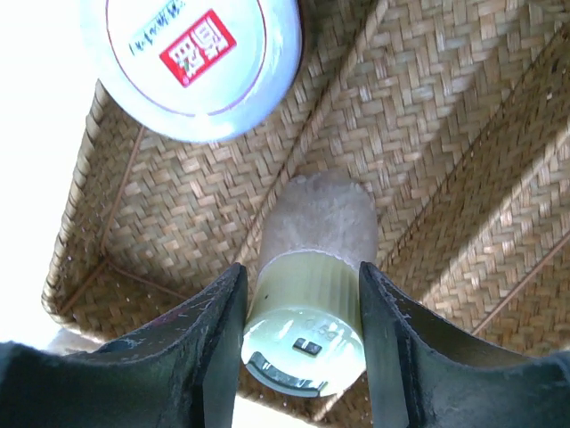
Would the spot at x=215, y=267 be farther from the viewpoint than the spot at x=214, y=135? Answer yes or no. yes
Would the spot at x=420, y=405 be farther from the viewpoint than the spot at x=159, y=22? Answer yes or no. no
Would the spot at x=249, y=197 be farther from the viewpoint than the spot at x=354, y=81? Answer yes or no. yes
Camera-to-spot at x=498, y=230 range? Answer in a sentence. Along the camera's viewing axis, the spot at x=498, y=230 is 22.5 cm out.
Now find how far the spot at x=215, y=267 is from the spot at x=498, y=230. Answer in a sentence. The segment joining the spot at x=498, y=230 and the spot at x=215, y=267 has a length of 18.2 cm.
